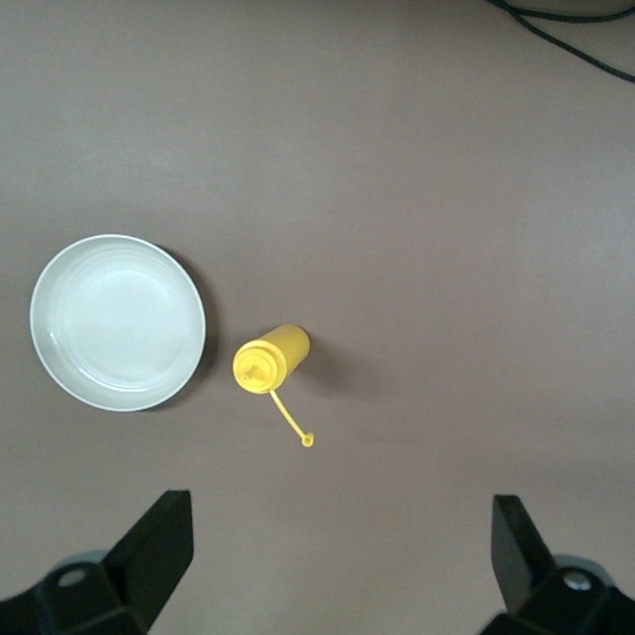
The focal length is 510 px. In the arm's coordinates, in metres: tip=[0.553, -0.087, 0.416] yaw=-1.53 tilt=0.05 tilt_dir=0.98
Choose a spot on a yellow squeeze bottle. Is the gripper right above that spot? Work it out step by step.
Yellow squeeze bottle: pixel (266, 360)
Spot straight below the gripper: (381, 339)
Error right in the picture ≈ -0.094 m
Error up in the picture ≈ 0.002 m
Picture right, in the arm's axes = (cos(yaw), sin(yaw)) = (cos(-1.53), sin(-1.53)) = (0.041, -0.999)
Picture up, in the arm's axes = (-sin(yaw), cos(yaw)) = (0.999, 0.041)
Move = error right · picture right + error up · picture up = -0.094 · (0.041, -0.999) + 0.002 · (0.999, 0.041) = (-0.002, 0.094) m
Target = tip + move = (0.553, -0.087) + (-0.002, 0.094) = (0.551, 0.007) m
Distance to move = √((-0.002)² + 0.094²) = 0.094 m
Lined up (within 0.02 m)? 0.094 ≥ 0.02, so no
